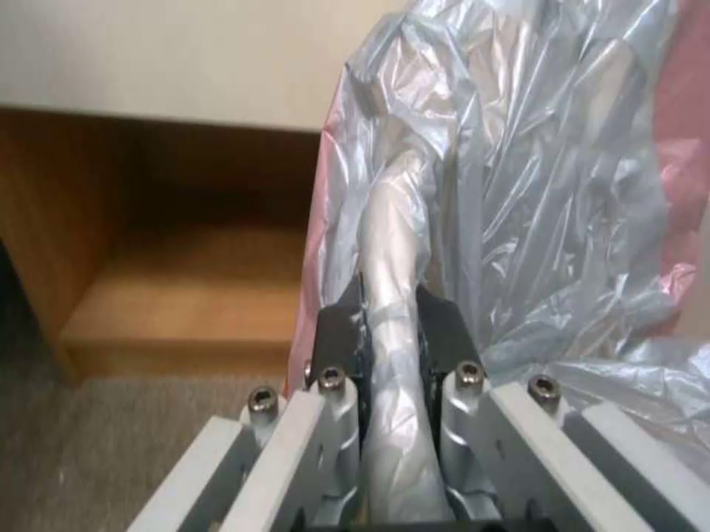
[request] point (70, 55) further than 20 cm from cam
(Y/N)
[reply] Y
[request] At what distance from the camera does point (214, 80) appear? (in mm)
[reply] 302 mm
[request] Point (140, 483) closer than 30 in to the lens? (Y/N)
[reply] Y
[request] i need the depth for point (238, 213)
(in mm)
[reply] 593 mm
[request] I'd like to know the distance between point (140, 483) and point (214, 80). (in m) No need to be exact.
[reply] 0.33 m
